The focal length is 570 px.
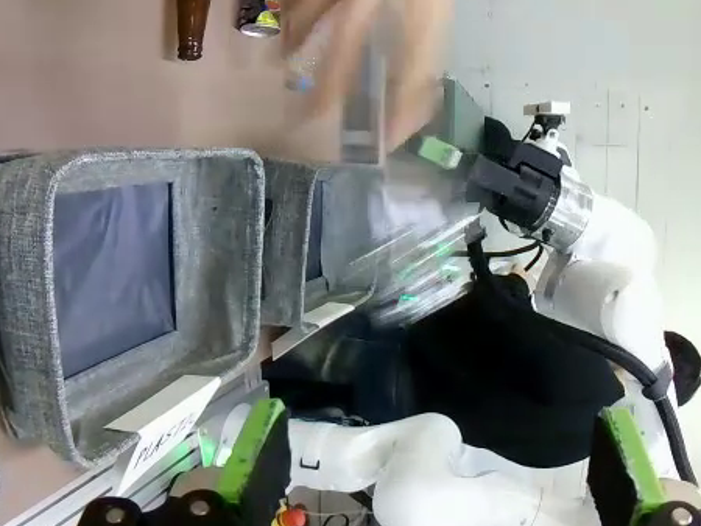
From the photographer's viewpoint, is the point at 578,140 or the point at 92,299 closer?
the point at 92,299

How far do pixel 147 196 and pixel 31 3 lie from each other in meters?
0.224

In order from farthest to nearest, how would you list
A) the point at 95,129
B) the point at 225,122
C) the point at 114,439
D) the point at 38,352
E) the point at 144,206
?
1. the point at 225,122
2. the point at 144,206
3. the point at 95,129
4. the point at 114,439
5. the point at 38,352

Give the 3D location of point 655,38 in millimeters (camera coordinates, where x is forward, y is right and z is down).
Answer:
(2661, 1670, -1281)

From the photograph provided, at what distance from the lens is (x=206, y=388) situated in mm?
519

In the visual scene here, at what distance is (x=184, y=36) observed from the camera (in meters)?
0.539

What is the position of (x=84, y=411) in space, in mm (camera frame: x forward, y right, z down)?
(450, -237, 128)

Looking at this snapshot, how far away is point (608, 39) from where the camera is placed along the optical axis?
275.9 centimetres

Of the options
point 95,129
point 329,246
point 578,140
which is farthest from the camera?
point 578,140

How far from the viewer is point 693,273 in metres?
2.712

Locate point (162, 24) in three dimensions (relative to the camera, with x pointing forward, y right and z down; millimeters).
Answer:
(537, -201, -250)

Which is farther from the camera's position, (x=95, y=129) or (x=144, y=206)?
(x=144, y=206)

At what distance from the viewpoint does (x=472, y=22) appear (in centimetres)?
303.4

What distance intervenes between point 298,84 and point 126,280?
0.455 metres

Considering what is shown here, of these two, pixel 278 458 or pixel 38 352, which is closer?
pixel 278 458

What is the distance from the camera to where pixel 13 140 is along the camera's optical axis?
15.20 inches

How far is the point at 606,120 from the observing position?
9.257 ft

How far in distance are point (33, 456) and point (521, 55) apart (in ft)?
10.293

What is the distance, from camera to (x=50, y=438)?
35.3cm

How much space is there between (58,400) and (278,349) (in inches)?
18.58

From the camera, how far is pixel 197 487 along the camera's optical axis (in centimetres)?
10.6

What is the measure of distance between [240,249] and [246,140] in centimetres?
19.7

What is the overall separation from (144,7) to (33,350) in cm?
35.7
